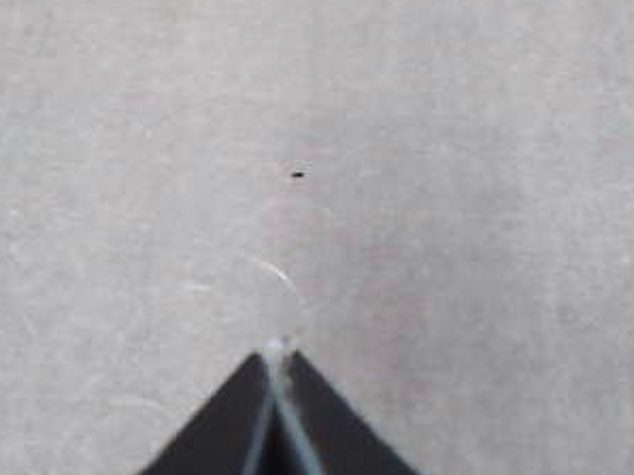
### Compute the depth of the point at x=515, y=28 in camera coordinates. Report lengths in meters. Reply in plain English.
In this image, the depth of the point at x=515, y=28 is roughly 0.449 m.

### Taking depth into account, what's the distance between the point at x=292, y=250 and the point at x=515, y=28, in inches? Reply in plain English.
The segment joining the point at x=292, y=250 and the point at x=515, y=28 has a length of 6.4 in.

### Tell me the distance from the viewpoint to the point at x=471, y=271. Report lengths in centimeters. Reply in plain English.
The distance between the lens and the point at x=471, y=271 is 39.2 cm.

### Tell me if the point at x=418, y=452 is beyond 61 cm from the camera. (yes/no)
No

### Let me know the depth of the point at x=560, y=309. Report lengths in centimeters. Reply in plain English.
The point at x=560, y=309 is at a depth of 39.3 cm.

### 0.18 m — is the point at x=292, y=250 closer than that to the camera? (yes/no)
No

